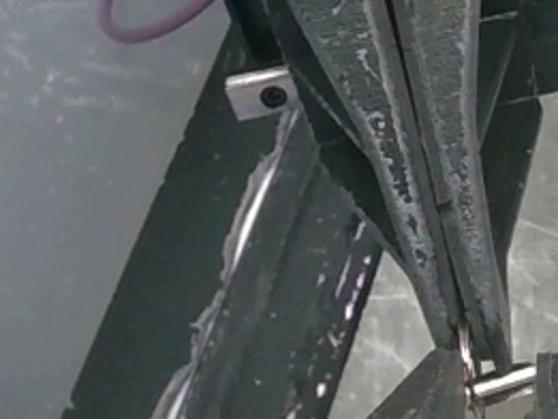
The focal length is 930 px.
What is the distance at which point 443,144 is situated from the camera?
0.152 meters

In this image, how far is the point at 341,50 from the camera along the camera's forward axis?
0.520 feet

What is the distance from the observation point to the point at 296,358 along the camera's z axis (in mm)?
423

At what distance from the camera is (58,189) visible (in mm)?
513

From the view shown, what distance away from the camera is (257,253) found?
452mm

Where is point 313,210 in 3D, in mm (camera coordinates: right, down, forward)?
(17, 1, 454)

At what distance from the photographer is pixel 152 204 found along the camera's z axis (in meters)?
0.485

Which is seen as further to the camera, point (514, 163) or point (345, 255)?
point (345, 255)

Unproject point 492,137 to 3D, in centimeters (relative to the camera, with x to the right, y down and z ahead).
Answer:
(4.5, -1.5, 19.3)

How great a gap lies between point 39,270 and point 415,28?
1.214 feet

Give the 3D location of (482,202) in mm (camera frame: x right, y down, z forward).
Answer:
(33, -1, 151)

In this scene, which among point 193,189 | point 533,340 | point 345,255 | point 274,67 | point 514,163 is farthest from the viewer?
point 193,189

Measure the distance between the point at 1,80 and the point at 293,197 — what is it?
19.5 cm

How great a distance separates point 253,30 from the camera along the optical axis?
8.38 inches

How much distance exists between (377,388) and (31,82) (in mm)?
268

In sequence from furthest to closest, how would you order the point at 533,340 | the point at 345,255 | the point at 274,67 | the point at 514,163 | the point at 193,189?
the point at 193,189 > the point at 345,255 > the point at 533,340 > the point at 274,67 > the point at 514,163

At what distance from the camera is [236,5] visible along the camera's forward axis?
0.689 feet

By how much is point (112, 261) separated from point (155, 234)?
0.024m

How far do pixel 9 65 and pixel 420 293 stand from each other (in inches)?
17.86

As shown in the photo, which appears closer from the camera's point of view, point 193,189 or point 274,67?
point 274,67

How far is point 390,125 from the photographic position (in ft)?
0.508

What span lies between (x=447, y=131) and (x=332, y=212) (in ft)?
0.979
